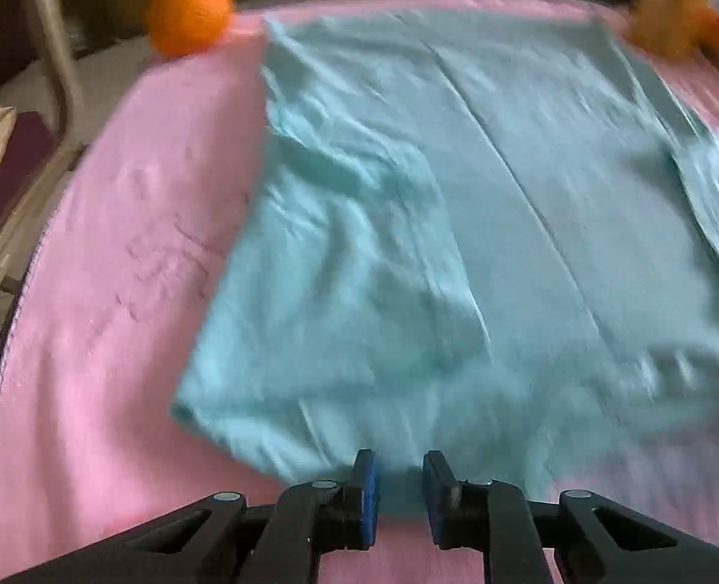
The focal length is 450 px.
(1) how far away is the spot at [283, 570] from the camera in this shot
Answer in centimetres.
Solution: approximately 6.2 cm
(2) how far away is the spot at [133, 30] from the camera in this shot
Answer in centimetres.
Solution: approximately 172.0 cm
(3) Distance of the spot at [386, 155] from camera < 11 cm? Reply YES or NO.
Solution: NO
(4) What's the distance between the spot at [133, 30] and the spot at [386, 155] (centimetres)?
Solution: approximately 221.4 cm
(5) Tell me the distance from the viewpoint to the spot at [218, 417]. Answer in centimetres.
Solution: approximately 16.1 cm
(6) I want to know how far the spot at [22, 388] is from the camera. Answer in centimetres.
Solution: approximately 18.7 cm
